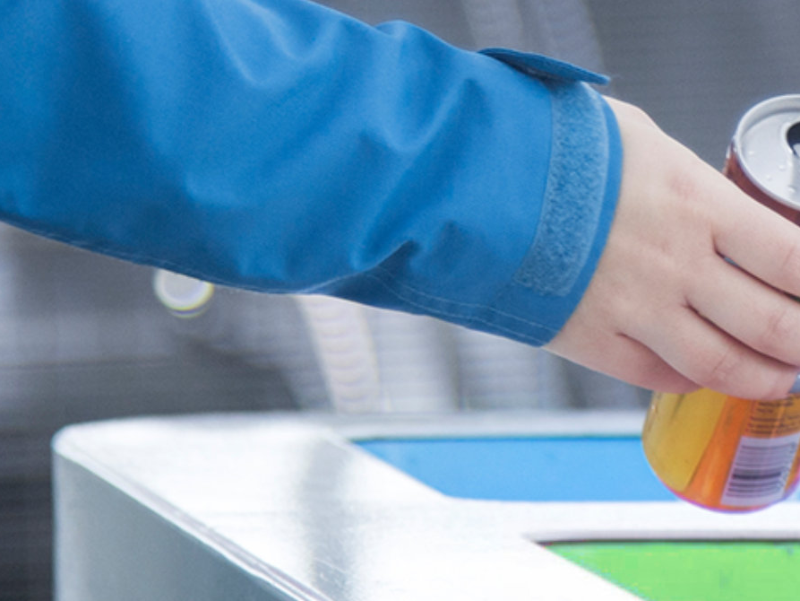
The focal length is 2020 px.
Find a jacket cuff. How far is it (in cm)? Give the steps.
Pixel: (564, 203)
Edge pixels: (543, 343), (580, 70)
Apparent size = sqrt((580 - 543)^2 + (343 - 70)^2) = 275 px
Physical size: about 8.3 cm
Distance = focal length * physical size / apparent size = 2020 * 8.3 / 275 = 61.0 cm
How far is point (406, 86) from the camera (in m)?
0.598
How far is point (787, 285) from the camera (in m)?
0.619
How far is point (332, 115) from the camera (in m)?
0.584
